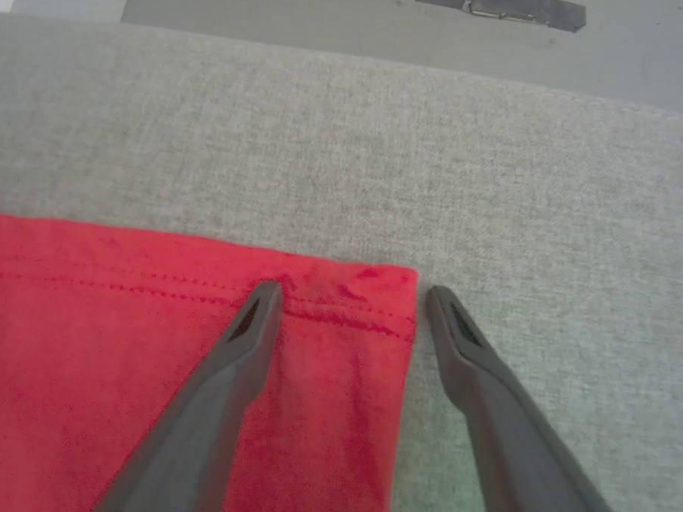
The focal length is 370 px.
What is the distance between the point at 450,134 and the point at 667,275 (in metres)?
0.081

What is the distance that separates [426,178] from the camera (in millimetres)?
121

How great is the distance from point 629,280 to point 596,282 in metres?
0.010

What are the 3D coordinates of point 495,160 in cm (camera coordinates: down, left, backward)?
(-3.1, -5.1, -12.2)

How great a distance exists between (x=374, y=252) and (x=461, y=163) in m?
0.042

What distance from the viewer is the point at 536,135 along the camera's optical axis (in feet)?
0.407

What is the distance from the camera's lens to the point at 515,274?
0.112 m

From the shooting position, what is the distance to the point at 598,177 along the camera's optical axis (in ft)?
0.394

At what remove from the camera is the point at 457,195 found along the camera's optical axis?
0.391ft

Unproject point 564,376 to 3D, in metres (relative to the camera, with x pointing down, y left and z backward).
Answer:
(0.036, -0.066, -0.109)

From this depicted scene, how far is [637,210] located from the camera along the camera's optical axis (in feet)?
0.385

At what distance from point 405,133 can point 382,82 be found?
0.070ft

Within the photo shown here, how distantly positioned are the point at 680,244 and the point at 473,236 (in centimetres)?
6.7

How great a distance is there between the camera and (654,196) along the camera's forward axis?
0.118m

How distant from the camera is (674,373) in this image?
0.366ft

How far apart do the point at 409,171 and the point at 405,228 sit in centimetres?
2.0

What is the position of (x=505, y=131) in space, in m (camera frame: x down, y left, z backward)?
(-0.042, -0.055, -0.124)

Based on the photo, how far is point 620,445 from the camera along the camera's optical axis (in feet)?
0.351
